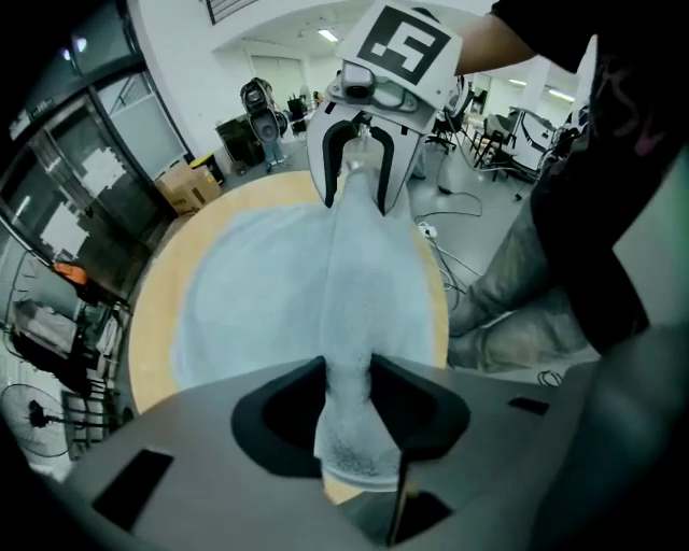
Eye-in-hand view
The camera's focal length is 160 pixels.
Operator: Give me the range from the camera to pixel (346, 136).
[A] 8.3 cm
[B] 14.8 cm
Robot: [B] 14.8 cm
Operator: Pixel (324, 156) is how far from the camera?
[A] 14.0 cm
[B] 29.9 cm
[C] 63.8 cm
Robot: [A] 14.0 cm
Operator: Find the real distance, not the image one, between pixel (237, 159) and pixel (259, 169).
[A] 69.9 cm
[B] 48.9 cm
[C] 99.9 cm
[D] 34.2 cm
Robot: [B] 48.9 cm
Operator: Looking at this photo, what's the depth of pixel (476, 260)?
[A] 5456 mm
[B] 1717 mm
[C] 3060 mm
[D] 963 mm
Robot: [D] 963 mm
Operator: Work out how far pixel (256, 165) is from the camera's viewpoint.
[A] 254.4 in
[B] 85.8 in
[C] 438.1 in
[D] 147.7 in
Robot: [B] 85.8 in
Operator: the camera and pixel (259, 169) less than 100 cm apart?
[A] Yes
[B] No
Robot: [B] No
